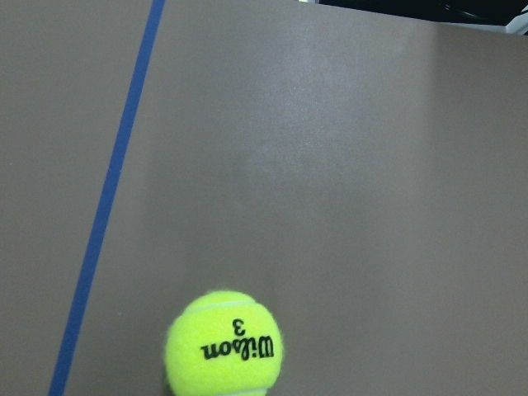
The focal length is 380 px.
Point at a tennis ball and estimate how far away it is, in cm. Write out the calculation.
Pixel: (224, 342)
Edges: (167, 343), (281, 343)
Apparent size = 281 - 167 = 114 px
Physical size ≈ 6.2 cm
Distance = focal length * physical size / apparent size = 380 * 6.2 / 114 = 20.7 cm
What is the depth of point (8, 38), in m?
0.286
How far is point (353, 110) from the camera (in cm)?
27.4
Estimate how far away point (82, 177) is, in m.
0.261
